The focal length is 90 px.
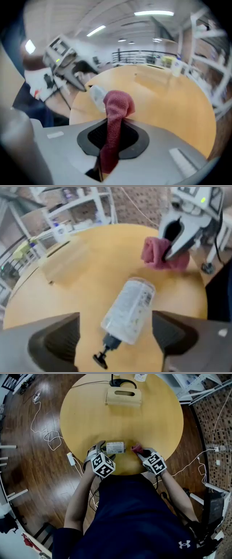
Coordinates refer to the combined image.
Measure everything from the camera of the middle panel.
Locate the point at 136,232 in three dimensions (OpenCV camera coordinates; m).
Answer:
(0.115, -0.261, 0.431)

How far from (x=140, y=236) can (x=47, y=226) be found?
254.3 centimetres

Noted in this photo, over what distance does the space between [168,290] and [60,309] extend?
1.034 ft

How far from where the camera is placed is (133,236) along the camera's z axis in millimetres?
407

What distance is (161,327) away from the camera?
0.07 metres

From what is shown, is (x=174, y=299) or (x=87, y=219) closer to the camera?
(x=174, y=299)

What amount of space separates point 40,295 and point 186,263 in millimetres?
514

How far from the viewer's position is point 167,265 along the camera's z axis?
18.6cm

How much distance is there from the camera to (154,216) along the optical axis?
3.778 ft

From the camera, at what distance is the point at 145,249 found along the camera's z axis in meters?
0.18

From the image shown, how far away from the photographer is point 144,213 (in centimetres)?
114.9

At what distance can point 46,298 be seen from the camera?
261 mm

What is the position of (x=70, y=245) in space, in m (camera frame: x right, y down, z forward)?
(-0.192, -0.141, 0.319)

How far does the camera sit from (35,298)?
266 mm

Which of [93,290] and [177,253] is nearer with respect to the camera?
[177,253]

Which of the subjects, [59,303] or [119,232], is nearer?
[59,303]

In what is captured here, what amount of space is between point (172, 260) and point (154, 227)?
5.084ft
